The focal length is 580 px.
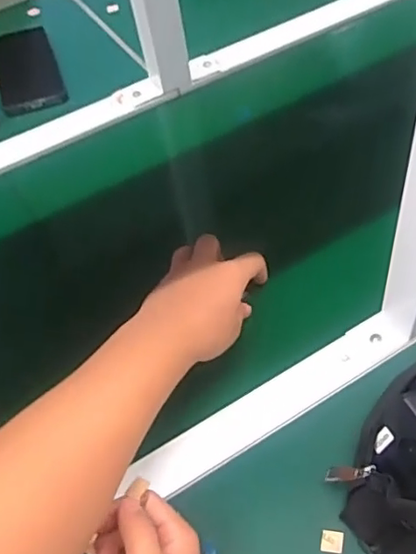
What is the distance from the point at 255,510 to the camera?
406 mm

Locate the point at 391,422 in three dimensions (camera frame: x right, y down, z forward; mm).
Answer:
(126, 100, 372)

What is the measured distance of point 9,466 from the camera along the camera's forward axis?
29.1cm

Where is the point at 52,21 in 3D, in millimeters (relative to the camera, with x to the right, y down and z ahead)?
(-201, -329, 898)

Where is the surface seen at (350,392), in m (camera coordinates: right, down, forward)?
(0.119, 0.097, 0.460)

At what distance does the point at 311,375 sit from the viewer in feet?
1.553

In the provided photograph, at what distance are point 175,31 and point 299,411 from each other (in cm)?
47.0

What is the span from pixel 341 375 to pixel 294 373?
0.039 metres

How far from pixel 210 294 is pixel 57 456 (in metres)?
0.179

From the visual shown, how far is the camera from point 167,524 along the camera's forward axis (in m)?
0.356

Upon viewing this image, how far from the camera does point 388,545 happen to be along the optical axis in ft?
1.216

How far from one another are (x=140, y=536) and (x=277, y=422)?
0.519 ft

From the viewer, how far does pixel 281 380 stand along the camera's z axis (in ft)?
1.565

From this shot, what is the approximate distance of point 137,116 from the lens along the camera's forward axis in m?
0.764

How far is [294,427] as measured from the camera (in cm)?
44.6

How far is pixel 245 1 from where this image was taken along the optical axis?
947mm

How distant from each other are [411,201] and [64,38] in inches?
24.12
